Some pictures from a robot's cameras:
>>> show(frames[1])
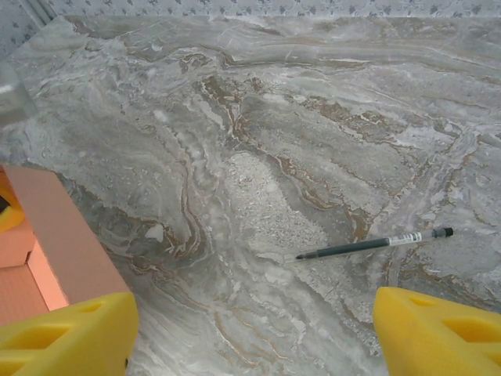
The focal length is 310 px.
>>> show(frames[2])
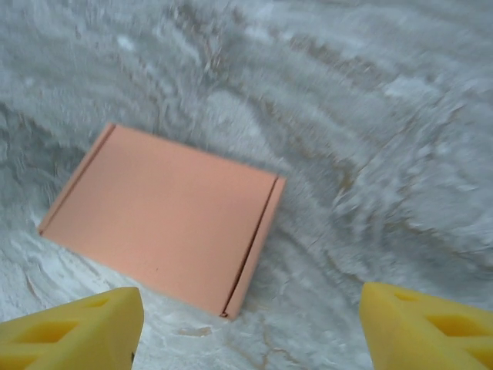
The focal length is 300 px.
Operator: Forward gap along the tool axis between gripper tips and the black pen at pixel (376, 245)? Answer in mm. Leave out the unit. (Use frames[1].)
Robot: 142
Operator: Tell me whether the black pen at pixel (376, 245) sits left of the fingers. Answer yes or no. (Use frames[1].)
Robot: No
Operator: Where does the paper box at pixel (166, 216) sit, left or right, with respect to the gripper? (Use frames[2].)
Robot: left
